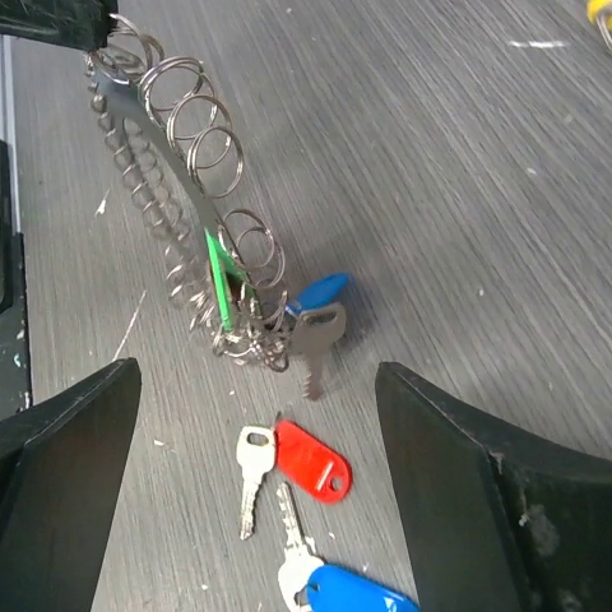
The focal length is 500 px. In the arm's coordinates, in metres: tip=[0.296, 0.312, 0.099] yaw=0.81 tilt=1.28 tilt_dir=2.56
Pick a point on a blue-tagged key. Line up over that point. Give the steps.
Blue-tagged key: pixel (337, 589)
Going straight down, the gripper lands at: (365, 412)
Offset right in the image ~ -0.017 m
Offset up in the image ~ -0.071 m
Image right, in the arm's axes = (cos(yaw), sin(yaw)) = (cos(0.81), sin(0.81)) = (0.689, 0.724)
Image up, in the arm's axes = (-sin(yaw), cos(yaw)) = (-0.724, 0.689)
Move = offset right * image right + offset up * image up = -0.017 * (0.689, 0.724) + (-0.071) * (-0.724, 0.689) = (0.040, -0.061) m
Target = tip + move = (0.296, 0.312) + (0.040, -0.061) = (0.336, 0.251) m
Length of the move = sqrt(0.040**2 + (-0.061)**2) = 0.073 m
Lined up to begin with (within 0.02 m)? 0.073 >= 0.02, so no
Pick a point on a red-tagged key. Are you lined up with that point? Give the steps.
Red-tagged key: pixel (314, 466)
Going straight down, the gripper lands at: (365, 412)
Offset right in the image ~ -0.025 m
Offset up in the image ~ -0.022 m
Image right, in the arm's axes = (cos(yaw), sin(yaw)) = (cos(0.81), sin(0.81)) = (0.689, 0.724)
Image up, in the arm's axes = (-sin(yaw), cos(yaw)) = (-0.724, 0.689)
Move = offset right * image right + offset up * image up = -0.025 * (0.689, 0.724) + (-0.022) * (-0.724, 0.689) = (-0.001, -0.033) m
Target = tip + move = (0.296, 0.312) + (-0.001, -0.033) = (0.295, 0.279) m
Length of the move = sqrt((-0.001)**2 + (-0.033)**2) = 0.033 m
Lined up (within 0.02 m)? 0.033 >= 0.02, so no
